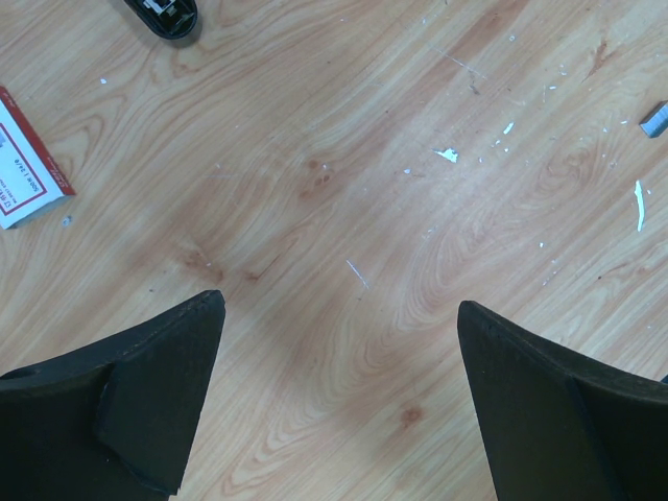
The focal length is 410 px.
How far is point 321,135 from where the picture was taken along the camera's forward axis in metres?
0.25

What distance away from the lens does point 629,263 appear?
276 mm

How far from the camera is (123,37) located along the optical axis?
0.23 m

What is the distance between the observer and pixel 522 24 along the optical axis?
25.0cm

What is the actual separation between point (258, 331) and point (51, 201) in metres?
0.14

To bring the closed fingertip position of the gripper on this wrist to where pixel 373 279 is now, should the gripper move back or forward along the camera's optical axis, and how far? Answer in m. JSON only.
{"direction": "forward", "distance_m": 0.111}

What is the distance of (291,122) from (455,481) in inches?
10.46

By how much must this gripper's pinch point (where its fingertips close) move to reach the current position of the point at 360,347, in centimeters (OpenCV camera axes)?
(1.4, 4.2, 11.6)

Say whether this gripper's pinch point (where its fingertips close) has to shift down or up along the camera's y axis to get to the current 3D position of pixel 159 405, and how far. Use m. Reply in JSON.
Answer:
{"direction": "down", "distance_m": 0.019}

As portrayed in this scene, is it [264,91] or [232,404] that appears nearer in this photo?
[264,91]

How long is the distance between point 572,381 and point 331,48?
22.5cm

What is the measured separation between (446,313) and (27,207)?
256mm

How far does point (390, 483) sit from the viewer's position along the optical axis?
0.916 feet

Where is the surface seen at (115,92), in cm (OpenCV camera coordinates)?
(-12.9, -9.3, 23.2)

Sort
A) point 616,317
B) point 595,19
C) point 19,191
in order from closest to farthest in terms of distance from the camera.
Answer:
point 19,191, point 595,19, point 616,317

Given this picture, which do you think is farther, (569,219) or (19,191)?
(569,219)

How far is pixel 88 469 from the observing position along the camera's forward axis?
7.4 centimetres

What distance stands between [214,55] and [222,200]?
84 millimetres

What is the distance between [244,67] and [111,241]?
0.13 metres

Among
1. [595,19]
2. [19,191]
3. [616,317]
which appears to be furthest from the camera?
[616,317]

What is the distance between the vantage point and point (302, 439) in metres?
0.27

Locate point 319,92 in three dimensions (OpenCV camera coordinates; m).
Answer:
(-0.012, -0.097, 0.243)

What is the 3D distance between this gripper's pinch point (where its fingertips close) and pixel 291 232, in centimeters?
11.1

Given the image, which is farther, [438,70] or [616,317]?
[616,317]

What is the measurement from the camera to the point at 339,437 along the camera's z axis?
271 millimetres

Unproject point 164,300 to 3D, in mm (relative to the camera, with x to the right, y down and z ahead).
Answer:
(-108, 28, 249)

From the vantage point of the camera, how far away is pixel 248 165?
0.801 ft
